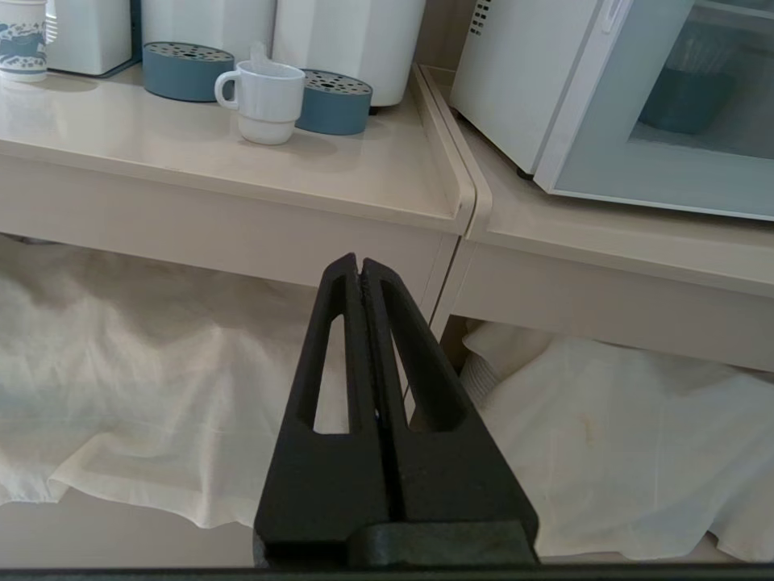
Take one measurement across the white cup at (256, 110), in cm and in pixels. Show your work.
Actual size: about 9.0 cm
Opposite edges: (252, 141), (263, 63)
Size in pixels = sqrt((263 - 252)^2 + (141 - 63)^2) = 79 px
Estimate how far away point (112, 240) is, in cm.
53.8
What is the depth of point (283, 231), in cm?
51.4
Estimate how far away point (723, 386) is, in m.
0.707
